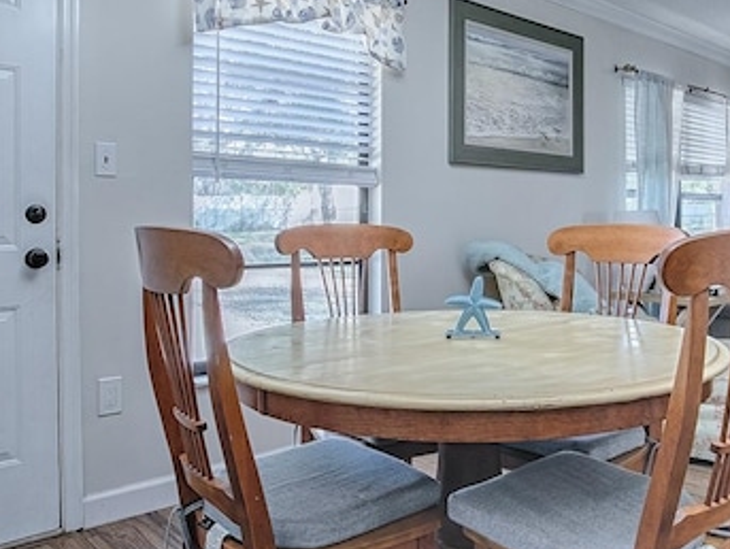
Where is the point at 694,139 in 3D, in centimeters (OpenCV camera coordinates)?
(251, -103, 491)

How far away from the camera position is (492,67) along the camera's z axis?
349 centimetres

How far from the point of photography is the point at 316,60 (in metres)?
2.88

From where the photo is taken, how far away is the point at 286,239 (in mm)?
2146

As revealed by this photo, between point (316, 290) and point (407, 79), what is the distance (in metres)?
1.06

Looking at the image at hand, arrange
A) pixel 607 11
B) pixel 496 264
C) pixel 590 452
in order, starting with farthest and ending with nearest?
pixel 607 11 → pixel 496 264 → pixel 590 452

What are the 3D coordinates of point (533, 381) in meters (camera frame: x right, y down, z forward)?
(0.30, 0.19, 1.18)

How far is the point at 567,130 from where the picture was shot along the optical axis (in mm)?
3921

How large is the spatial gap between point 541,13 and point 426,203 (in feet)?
4.66

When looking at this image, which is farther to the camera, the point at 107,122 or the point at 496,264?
the point at 496,264

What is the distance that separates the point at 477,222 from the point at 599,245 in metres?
1.33

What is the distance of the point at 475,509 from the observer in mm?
1304

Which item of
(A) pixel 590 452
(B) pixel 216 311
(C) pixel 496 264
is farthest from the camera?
(C) pixel 496 264

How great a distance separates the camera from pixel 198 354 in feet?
8.91

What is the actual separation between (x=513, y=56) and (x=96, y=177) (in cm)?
224

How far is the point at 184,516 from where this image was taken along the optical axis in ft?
4.81

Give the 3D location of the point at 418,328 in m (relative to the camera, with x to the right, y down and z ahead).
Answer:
(0.15, 0.14, 1.80)

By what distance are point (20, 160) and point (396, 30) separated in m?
1.60

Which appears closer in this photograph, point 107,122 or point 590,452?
point 590,452

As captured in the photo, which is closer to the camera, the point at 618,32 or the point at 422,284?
the point at 422,284

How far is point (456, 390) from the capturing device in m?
1.15

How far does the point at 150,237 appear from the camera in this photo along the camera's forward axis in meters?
1.31

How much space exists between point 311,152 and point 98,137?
833 mm
